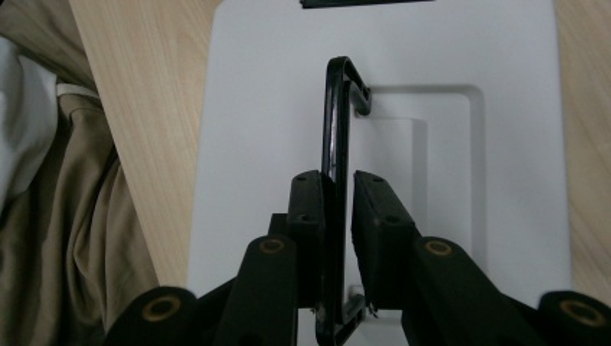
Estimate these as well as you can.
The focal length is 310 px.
Which one is closer up, the point at [482, 90] or the handle seen at [335, 108]? Answer: The handle seen at [335, 108].
Guess how far the point at [65, 229] is from the lens. Answer: Around 28.3 centimetres.
Find the distance between the point at [336, 206] and the camera. Answer: Around 9.3 centimetres.
Camera distance of the point at [183, 284]? Answer: Around 18.4 centimetres.
Distance between the point at [283, 39] and the handle seen at [335, 108] please Answer: Around 8.8 centimetres.
